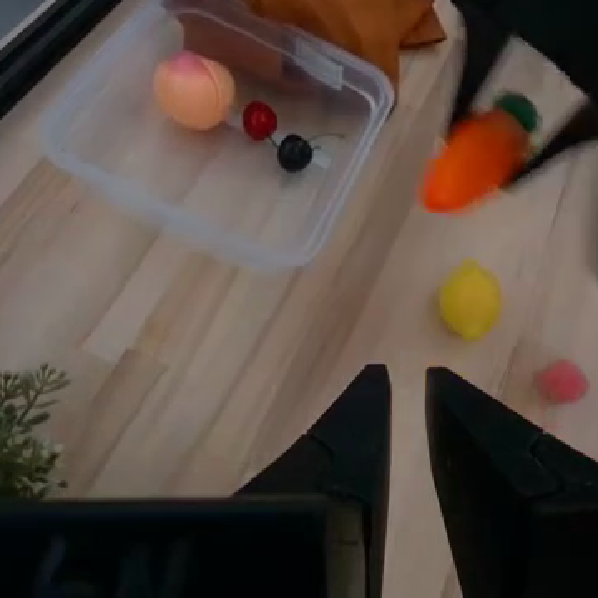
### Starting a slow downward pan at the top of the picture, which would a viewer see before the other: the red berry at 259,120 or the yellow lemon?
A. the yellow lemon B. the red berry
B.

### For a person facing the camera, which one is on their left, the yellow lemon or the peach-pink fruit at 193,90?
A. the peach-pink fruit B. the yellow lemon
B.

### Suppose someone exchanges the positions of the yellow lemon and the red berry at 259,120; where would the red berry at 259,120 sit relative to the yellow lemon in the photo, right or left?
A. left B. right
B.

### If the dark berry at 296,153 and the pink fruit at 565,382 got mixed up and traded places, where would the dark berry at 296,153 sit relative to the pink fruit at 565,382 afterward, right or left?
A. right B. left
A.

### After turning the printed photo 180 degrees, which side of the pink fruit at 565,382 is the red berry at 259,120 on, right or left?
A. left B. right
B.

